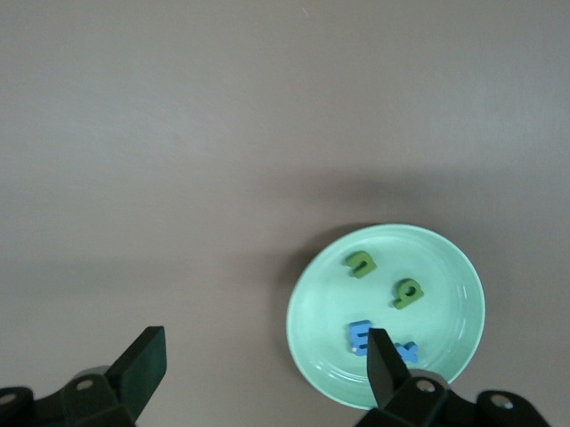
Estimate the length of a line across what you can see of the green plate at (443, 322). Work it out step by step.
Actual span ≈ 19.9 cm
Edge pixels: (288, 343), (479, 282)
Span in the image = √((479 - 288)² + (343 - 282)²) = 201 px
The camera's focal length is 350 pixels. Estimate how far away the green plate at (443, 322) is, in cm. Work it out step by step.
Depth = focal length × actual span / span in the image = 350 × 19.9 / 201 = 34.7 cm
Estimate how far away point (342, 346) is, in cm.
37.2
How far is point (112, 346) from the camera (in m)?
0.363
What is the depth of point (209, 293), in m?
0.358
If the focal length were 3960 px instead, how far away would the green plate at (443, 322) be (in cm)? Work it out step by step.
Depth = focal length × actual span / span in the image = 3960 × 19.9 / 201 = 392.1 cm
